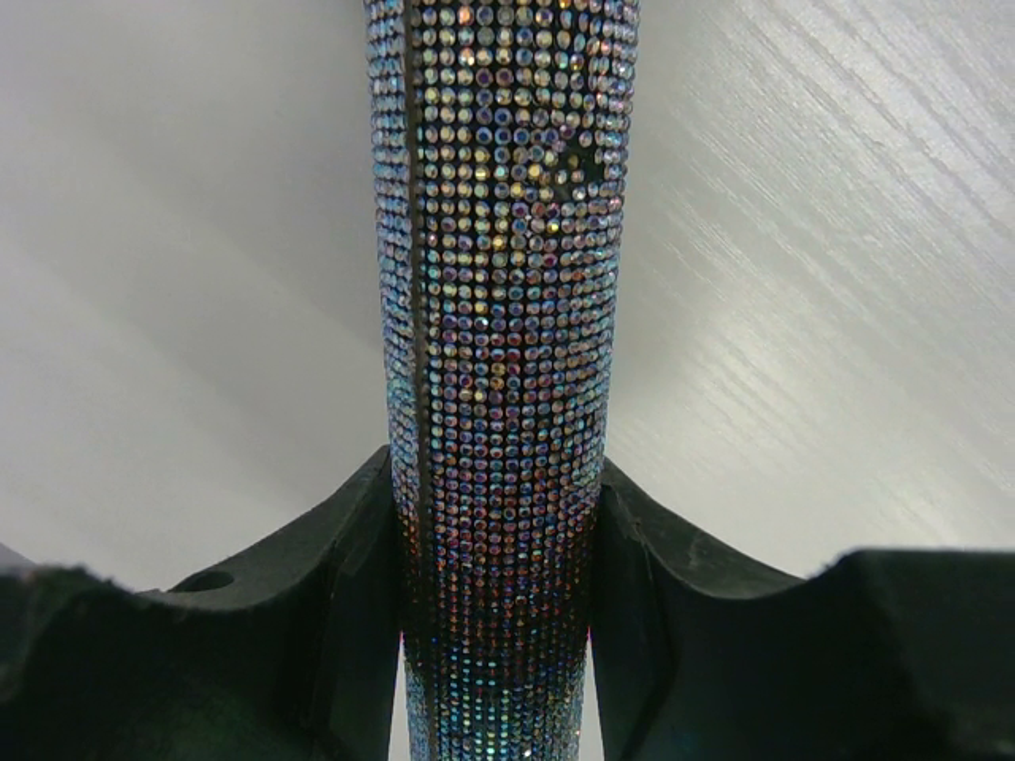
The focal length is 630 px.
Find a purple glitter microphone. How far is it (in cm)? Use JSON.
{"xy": [501, 95], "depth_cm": 7.4}
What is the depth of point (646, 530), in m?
0.093
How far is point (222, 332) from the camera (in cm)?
17.2
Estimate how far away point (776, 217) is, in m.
0.129
